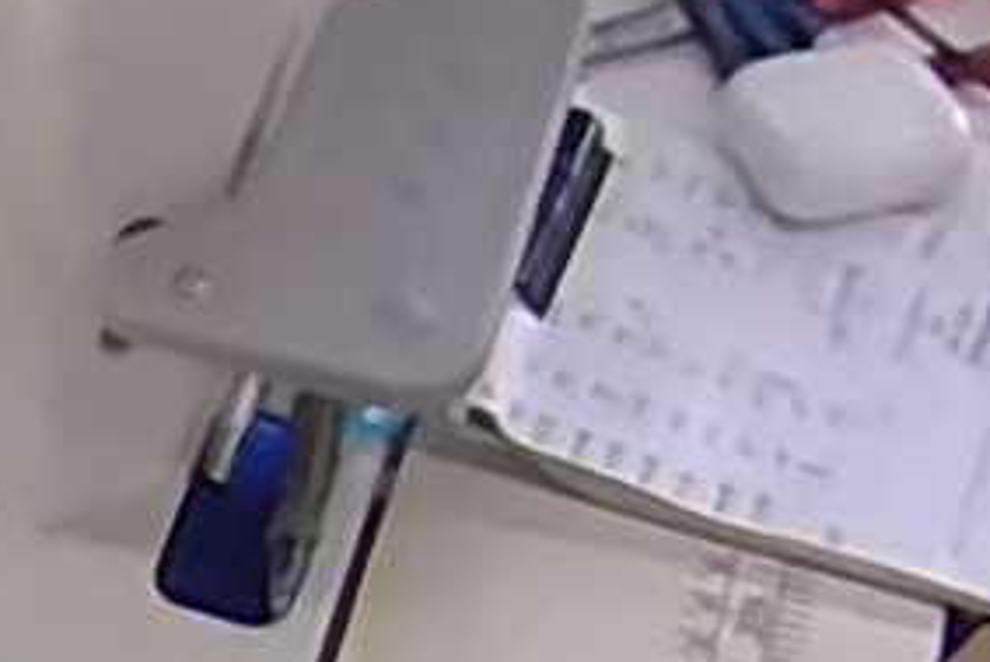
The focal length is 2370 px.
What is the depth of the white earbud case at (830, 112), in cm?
56.4
